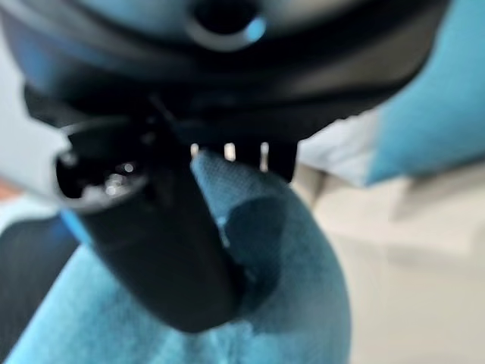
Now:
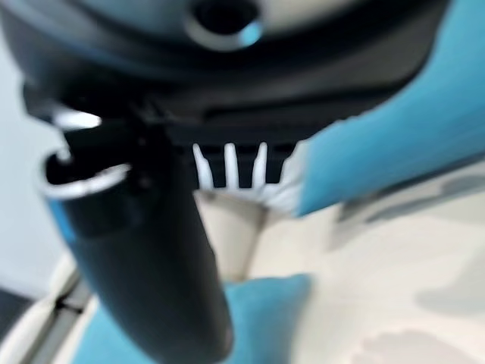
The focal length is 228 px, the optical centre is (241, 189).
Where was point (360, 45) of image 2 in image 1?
on the gripper
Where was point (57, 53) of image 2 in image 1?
on the gripper
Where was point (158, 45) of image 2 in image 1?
on the gripper
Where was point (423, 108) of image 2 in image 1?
out of view
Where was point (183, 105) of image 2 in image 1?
on the gripper
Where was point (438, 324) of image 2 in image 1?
out of view
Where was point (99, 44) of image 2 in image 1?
on the gripper
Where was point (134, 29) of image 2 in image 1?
on the gripper
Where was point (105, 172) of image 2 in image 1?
moved
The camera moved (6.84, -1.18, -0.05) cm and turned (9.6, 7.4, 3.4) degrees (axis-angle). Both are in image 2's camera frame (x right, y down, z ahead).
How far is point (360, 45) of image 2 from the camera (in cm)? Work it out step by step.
Match in image 1: it moves with the camera, so can't triangulate
Estimated depth ≈ 4.6 cm
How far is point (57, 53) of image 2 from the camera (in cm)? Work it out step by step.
Match in image 1: it moves with the camera, so can't triangulate
Estimated depth ≈ 4.4 cm
